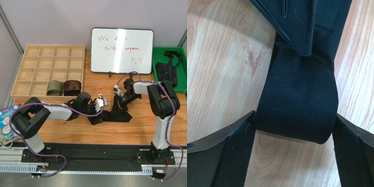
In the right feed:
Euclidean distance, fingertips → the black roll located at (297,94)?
0.031 meters.

